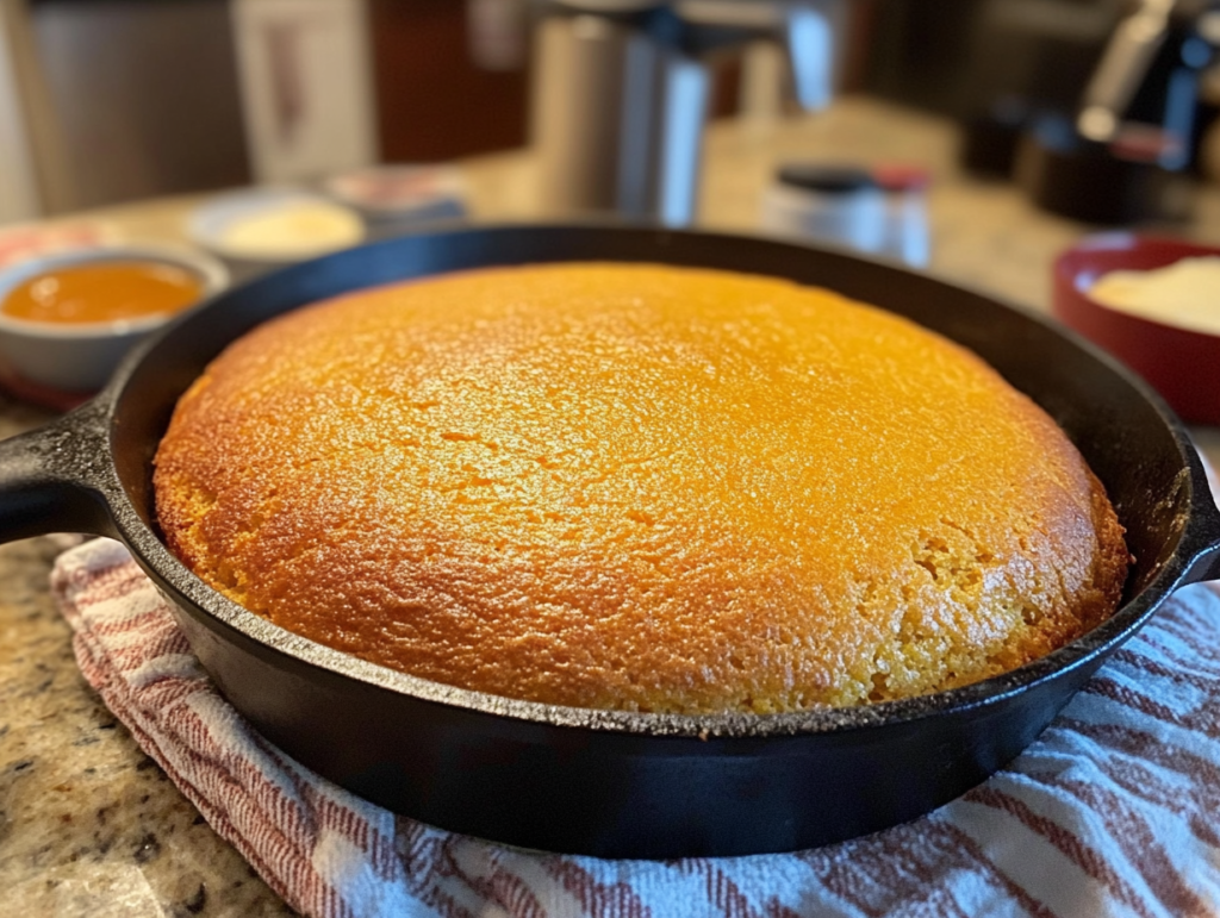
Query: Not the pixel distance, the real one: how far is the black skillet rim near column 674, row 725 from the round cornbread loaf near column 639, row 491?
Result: Approx. 74 millimetres.
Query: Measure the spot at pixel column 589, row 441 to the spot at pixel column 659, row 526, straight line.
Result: Approx. 36 millimetres.
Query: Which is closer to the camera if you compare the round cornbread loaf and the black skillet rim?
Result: The black skillet rim.
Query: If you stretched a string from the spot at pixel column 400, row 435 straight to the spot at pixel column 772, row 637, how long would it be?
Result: Approx. 119 millimetres.
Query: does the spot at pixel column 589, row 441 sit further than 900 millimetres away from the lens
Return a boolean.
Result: False
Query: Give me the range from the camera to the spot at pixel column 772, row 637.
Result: Approx. 357 millimetres.
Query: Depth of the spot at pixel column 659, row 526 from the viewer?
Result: Approx. 371 millimetres.
